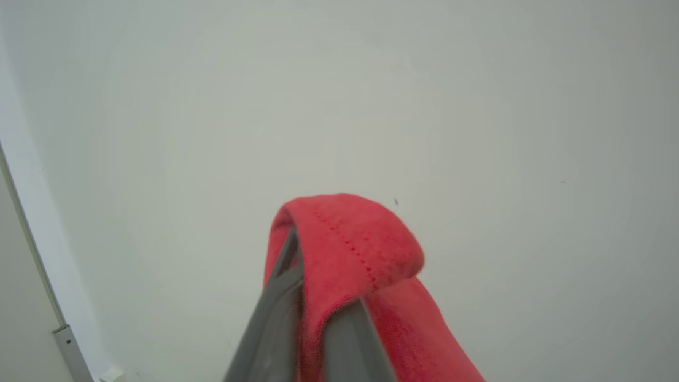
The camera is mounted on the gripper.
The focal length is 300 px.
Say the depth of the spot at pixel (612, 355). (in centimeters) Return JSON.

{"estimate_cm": 27.2}

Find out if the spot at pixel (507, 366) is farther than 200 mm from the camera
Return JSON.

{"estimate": true}

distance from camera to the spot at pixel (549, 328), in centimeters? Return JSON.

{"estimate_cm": 29.1}

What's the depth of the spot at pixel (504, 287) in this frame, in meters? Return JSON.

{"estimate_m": 0.299}

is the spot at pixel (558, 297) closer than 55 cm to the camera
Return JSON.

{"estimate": true}

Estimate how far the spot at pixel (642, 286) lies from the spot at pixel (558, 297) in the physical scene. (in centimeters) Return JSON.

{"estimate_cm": 6.4}

